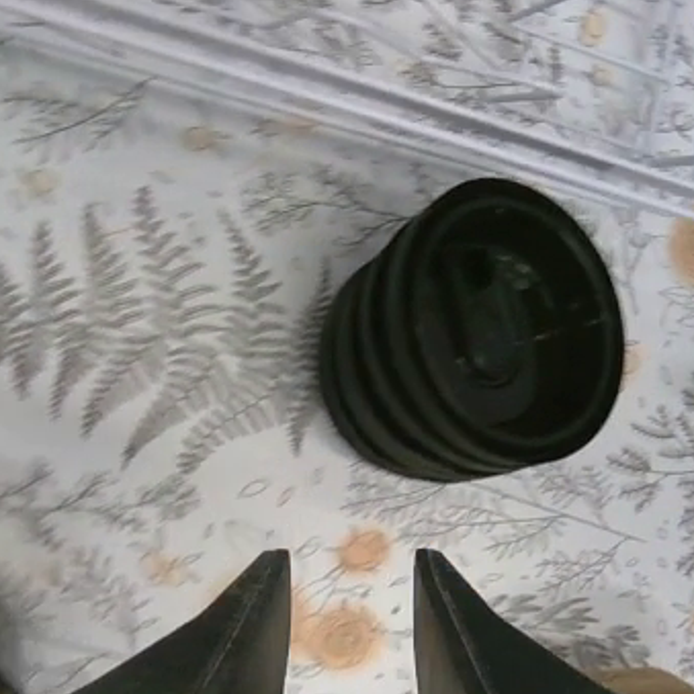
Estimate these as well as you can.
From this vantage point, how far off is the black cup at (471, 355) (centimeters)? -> I'd estimate 25.8 cm.
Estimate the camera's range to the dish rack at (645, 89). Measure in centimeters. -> I'd estimate 34.3 cm.
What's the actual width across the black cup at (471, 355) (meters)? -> Around 0.104 m, I'd say.
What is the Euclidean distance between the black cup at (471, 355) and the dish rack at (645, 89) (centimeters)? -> ~17.6 cm
